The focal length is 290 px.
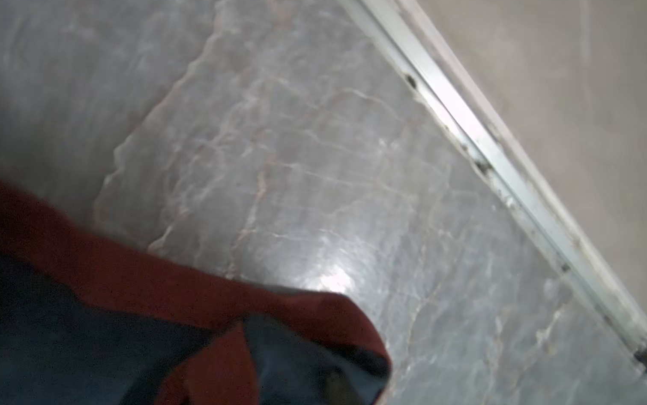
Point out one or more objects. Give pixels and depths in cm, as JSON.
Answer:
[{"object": "red-edged strap", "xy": [223, 388], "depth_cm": 7.2}]

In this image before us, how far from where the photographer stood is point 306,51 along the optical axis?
0.313 feet

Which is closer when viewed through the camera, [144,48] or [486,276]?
[144,48]

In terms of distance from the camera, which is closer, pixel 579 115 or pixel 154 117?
pixel 154 117

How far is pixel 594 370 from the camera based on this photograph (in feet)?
0.63

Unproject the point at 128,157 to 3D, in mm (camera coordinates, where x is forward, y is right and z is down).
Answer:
(77, -57, -13)

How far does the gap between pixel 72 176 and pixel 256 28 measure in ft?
0.22

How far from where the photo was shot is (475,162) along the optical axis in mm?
133

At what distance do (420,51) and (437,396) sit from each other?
143mm

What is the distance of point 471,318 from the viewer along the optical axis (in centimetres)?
14.5

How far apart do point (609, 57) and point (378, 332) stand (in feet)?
0.47

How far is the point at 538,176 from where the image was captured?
15.5cm

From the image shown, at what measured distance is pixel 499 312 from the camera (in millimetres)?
153

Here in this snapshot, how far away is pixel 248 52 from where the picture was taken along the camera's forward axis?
0.288 ft

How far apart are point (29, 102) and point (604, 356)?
11.48 inches

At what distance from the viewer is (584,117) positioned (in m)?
0.16

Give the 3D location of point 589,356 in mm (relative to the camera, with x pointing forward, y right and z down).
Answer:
(188, 148, 83)

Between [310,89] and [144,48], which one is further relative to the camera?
[310,89]
